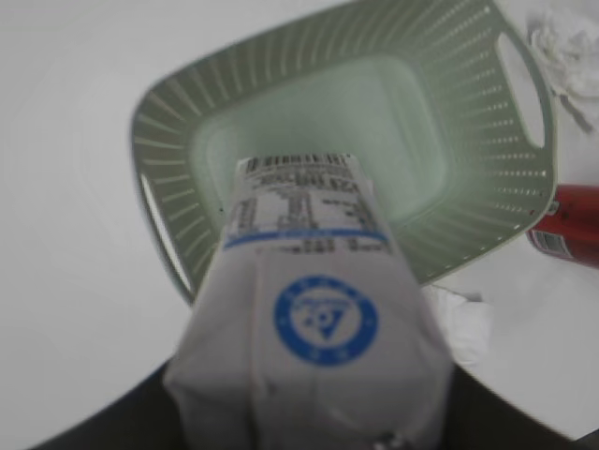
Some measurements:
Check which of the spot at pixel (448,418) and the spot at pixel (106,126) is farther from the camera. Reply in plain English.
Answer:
The spot at pixel (106,126), it's more distant.
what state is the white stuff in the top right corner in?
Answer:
crumpled up
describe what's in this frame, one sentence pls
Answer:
A white package with a blue round logo is held close to the camera over a pale green slotted plastic basket on a white surface, with a red cylindrical item and crumpled white paper at the right.
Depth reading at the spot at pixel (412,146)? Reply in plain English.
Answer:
The camera is 31.5 centimeters from the spot at pixel (412,146).
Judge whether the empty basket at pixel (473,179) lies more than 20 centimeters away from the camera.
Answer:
Yes
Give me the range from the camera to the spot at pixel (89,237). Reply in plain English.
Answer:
The camera is 29.1 centimeters from the spot at pixel (89,237).
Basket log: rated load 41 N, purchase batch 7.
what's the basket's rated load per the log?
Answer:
41 N
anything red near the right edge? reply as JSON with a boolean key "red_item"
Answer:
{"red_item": true}
